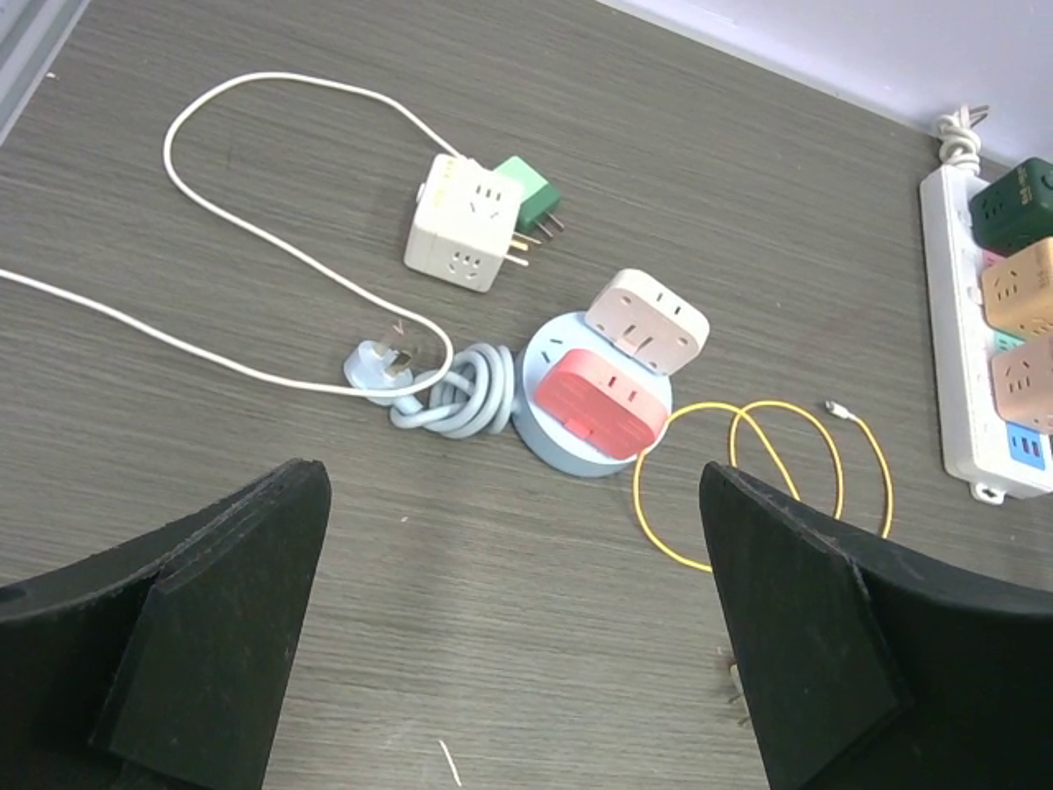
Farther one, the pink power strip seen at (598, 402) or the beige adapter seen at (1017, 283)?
the beige adapter
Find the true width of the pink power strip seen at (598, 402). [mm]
66 millimeters
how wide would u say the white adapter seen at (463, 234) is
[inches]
2.3 inches
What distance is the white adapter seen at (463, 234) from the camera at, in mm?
372 millimeters
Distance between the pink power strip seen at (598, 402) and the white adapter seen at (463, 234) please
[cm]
12.7 centimeters
